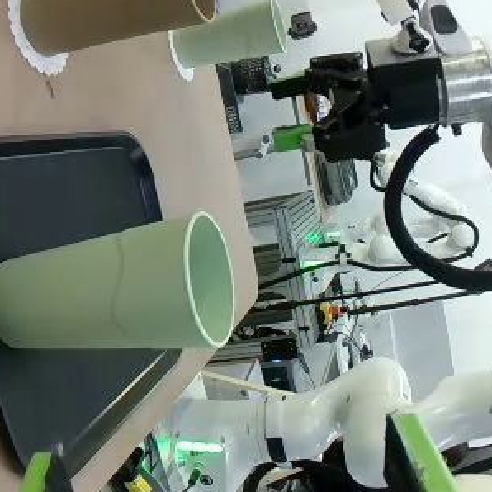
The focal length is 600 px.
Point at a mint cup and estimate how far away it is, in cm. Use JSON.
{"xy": [108, 288], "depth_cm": 35.0}
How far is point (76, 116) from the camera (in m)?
0.556
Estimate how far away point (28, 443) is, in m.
0.399
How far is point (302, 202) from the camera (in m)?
2.576
